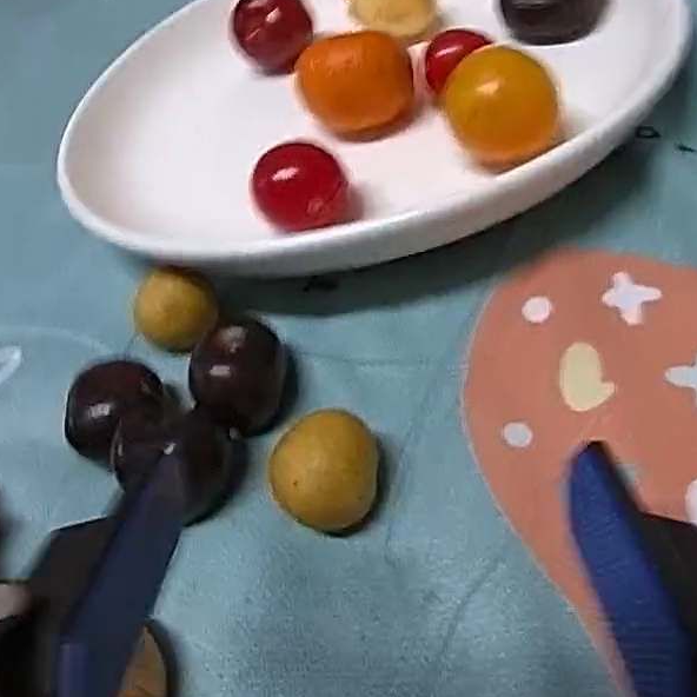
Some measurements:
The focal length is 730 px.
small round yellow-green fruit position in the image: (326, 472)
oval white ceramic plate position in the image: (156, 164)
